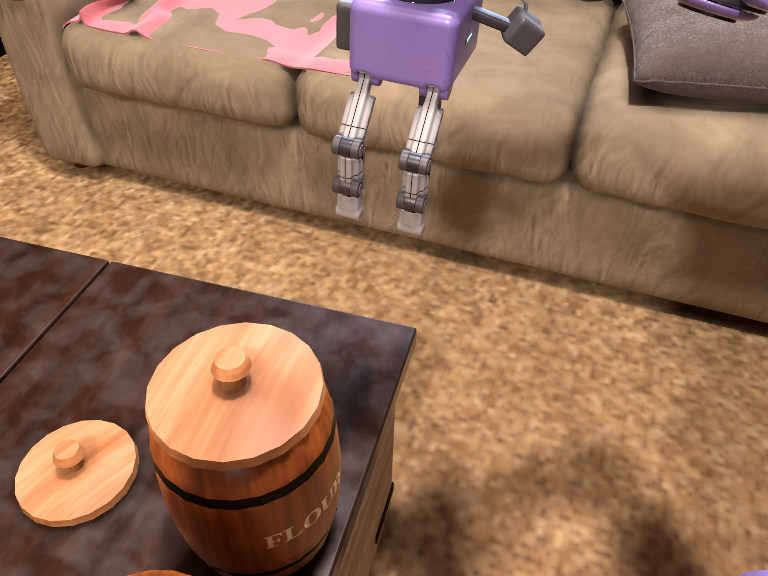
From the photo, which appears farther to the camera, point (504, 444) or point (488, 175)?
point (488, 175)

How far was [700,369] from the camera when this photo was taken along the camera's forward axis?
4.695 ft

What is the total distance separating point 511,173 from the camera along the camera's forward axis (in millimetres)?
1382

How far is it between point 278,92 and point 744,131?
95.5cm

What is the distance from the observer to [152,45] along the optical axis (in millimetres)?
1515

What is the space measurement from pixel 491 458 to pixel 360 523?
1.504 feet

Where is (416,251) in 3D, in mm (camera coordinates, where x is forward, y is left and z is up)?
(1707, -84, 95)

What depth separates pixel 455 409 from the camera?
4.404ft

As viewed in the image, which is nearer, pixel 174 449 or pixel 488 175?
pixel 174 449

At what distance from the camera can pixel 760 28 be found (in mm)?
1254

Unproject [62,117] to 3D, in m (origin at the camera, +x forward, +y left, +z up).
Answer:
(1.765, 0.863, 0.458)

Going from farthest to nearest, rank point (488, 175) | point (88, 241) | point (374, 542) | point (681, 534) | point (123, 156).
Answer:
point (123, 156) > point (88, 241) > point (488, 175) > point (681, 534) > point (374, 542)

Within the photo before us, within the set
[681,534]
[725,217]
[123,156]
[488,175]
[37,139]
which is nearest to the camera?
[681,534]

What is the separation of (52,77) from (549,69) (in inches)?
48.74

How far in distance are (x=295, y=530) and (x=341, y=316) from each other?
366 mm

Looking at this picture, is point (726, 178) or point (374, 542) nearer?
point (374, 542)

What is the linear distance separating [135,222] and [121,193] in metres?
0.154

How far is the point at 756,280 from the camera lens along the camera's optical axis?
1.400 m

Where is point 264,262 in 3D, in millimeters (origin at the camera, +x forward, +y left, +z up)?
(1665, 303, 65)

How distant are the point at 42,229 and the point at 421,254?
39.70 inches

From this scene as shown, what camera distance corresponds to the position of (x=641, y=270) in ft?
4.861

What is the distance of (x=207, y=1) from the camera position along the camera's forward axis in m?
1.659

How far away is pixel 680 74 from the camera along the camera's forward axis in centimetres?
125.0
